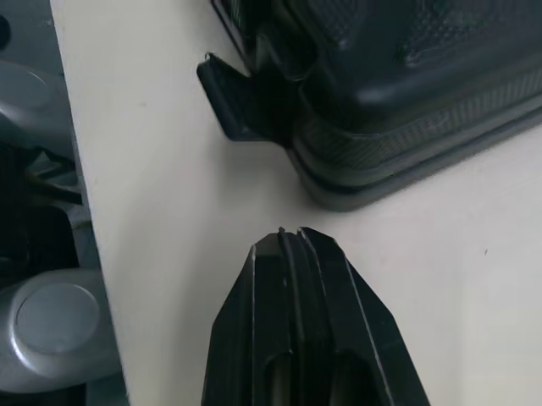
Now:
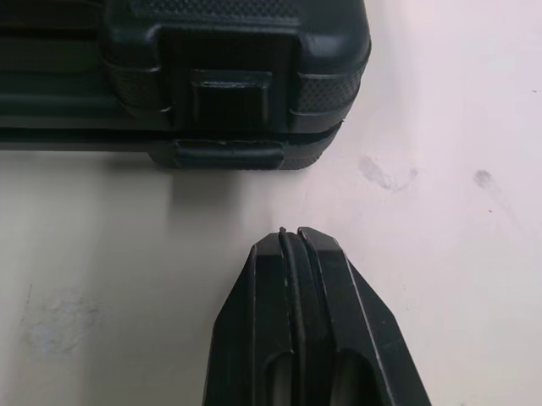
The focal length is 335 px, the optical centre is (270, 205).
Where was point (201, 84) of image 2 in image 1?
moved
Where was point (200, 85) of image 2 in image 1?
moved
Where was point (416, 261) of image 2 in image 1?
out of view
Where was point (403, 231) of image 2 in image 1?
out of view
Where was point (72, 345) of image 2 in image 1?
hidden
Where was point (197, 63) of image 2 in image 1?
moved
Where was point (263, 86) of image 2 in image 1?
moved
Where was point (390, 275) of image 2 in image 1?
out of view
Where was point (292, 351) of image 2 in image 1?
on the gripper
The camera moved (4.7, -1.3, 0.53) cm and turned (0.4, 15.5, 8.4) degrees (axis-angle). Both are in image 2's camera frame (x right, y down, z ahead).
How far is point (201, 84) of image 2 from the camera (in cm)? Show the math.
Match in image 1: it moved, so can't triangulate
Depth by eye ≈ 7.3 cm
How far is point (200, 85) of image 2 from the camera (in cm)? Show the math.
Match in image 1: it moved, so can't triangulate
Depth by eye ≈ 7.4 cm
